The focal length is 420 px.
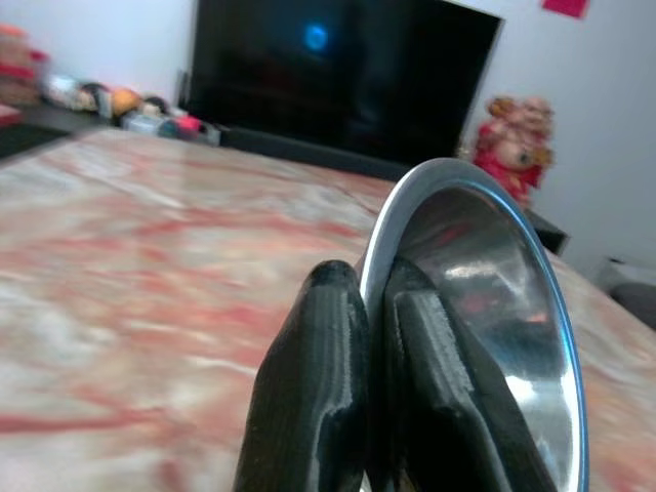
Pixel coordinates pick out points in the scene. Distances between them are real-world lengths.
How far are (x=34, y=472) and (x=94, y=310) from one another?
14.1cm

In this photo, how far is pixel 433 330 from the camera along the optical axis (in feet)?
0.22

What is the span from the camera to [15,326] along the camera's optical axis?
0.977 feet

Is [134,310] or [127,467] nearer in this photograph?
[127,467]

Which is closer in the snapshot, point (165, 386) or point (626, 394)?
point (165, 386)

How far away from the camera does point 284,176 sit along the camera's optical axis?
32.89 inches

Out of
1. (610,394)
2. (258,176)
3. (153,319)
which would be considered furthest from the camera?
(258,176)

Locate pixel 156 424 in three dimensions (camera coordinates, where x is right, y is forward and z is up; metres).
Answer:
(-0.108, 0.253, -0.111)

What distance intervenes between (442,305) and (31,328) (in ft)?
1.09

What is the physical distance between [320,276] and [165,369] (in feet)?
0.85

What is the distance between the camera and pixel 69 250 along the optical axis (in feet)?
1.32

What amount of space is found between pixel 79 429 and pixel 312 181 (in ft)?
2.13

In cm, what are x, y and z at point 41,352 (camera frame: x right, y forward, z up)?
(-20.0, 28.3, -7.5)

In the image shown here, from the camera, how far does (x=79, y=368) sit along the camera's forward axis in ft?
0.91

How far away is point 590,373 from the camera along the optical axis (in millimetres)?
427

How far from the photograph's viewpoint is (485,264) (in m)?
0.17

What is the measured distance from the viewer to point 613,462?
0.32m

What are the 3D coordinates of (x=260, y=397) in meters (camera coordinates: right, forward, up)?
(-0.011, 0.063, -0.023)

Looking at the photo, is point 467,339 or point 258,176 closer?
point 467,339

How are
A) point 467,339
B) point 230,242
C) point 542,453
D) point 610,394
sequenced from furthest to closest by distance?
point 230,242, point 610,394, point 542,453, point 467,339

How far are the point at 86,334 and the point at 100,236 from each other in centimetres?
16.6

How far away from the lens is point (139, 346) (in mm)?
308

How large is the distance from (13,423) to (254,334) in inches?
6.59
